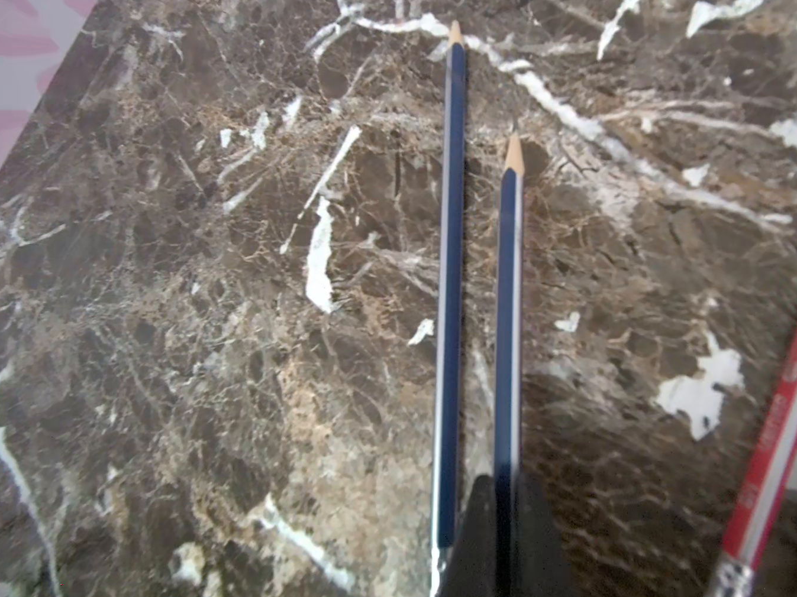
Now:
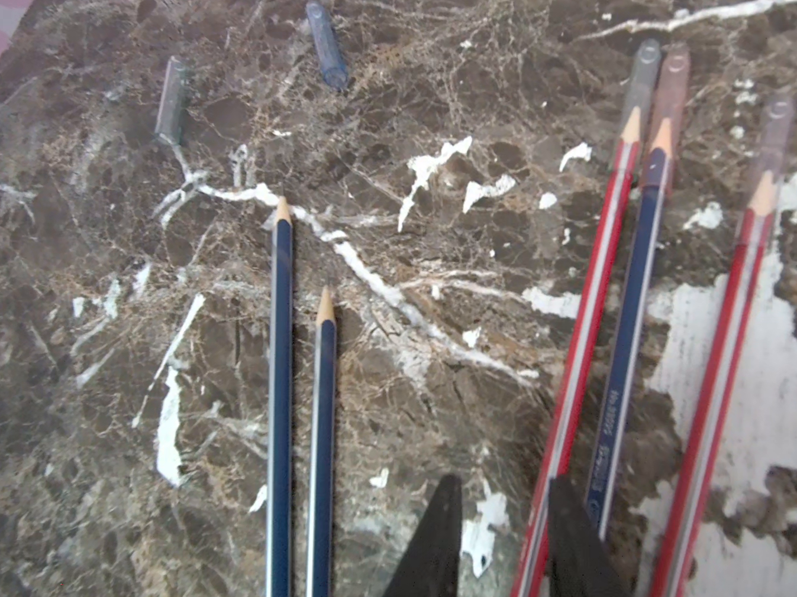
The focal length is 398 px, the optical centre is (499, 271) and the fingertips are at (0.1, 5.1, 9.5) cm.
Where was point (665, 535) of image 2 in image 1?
out of view
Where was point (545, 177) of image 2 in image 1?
out of view
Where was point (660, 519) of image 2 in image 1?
out of view
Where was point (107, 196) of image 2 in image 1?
[256, 32]
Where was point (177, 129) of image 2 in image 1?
out of view
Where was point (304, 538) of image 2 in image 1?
[472, 376]
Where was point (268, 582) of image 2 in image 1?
[437, 416]
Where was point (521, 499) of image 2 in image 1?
[762, 359]
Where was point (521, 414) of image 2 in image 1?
[765, 263]
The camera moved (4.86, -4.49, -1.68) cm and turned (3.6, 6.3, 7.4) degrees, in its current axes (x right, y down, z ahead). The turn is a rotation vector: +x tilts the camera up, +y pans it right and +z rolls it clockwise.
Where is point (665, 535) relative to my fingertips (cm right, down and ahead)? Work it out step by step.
Match in image 1: out of view, so can't triangulate
Depth by eye ≈ 10.6 cm
Right of the camera ≈ 4.4 cm
Down from the camera ≈ 6.6 cm
From the fingertips = (right, down, depth) − fingertips = (4.4, 6.6, 10.6) − (0.1, 5.1, 9.5) = (4.3, 1.5, 1.1) cm
Between the fingers? no
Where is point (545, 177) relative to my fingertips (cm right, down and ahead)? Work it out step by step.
Match in image 1: out of view, so can't triangulate
Depth by eye ≈ 14.3 cm
Right of the camera ≈ 1.6 cm
Down from the camera ≈ -3.2 cm
From the fingertips = (right, down, depth) − fingertips = (1.6, -3.2, 14.3) − (0.1, 5.1, 9.5) = (1.5, -8.3, 4.8) cm
Between the fingers? no
